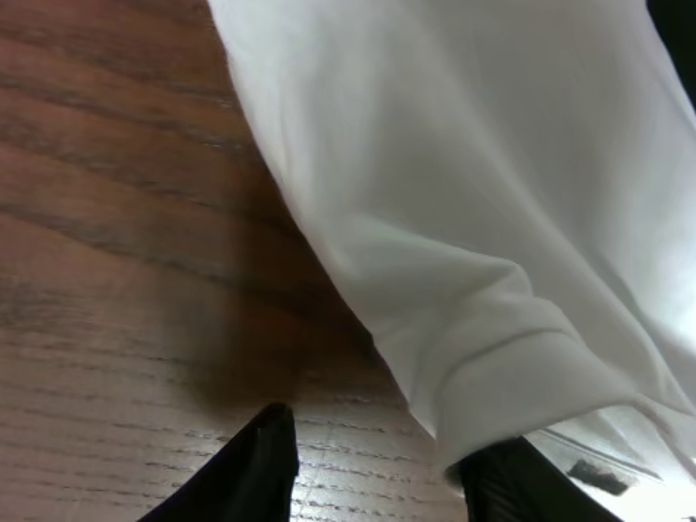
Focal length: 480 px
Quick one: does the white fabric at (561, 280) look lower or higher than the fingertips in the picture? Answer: Higher
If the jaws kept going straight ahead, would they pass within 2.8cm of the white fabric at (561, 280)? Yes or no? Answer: No
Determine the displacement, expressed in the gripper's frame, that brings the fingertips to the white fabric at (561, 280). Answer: Right: 4.1cm / up: 2.2cm / forward: 2.1cm
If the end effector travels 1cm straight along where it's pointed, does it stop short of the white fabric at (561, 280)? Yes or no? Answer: Yes
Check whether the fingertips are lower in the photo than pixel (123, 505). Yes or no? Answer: No
